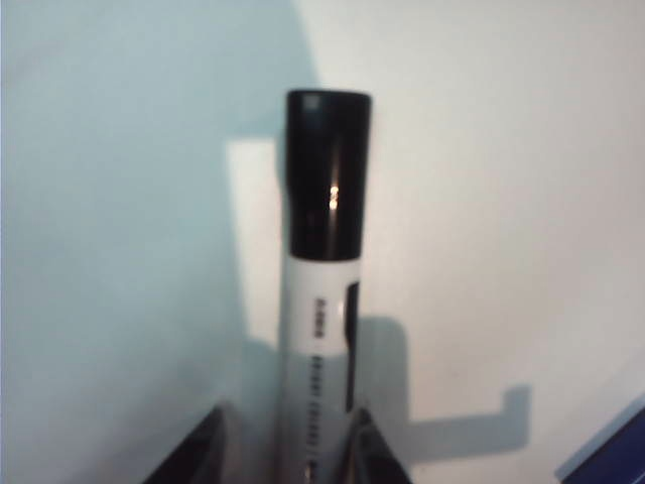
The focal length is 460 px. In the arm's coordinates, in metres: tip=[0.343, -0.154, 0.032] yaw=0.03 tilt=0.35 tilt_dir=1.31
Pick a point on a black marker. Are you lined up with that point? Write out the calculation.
Black marker: pixel (324, 273)
Where the gripper would land: (286, 426)
Offset right in the image ≈ 0.005 m
Offset up in the image ≈ 0.036 m
Image right, in the arm's axes = (cos(yaw), sin(yaw)) = (cos(0.03), sin(0.03)) = (1.000, 0.030)
Image up, in the arm's axes = (-sin(yaw), cos(yaw)) = (-0.030, 1.000)
Move = offset right * image right + offset up * image up = 0.005 * (1.000, 0.030) + 0.036 * (-0.030, 1.000) = (0.004, 0.036) m
New position = tip + move = (0.343, -0.154) + (0.004, 0.036) = (0.347, -0.118) m
Length of the move = sqrt(0.004^2 + 0.036^2) = 0.036 m
Lined up (within 0.02 m)? 0.036 >= 0.02, so no
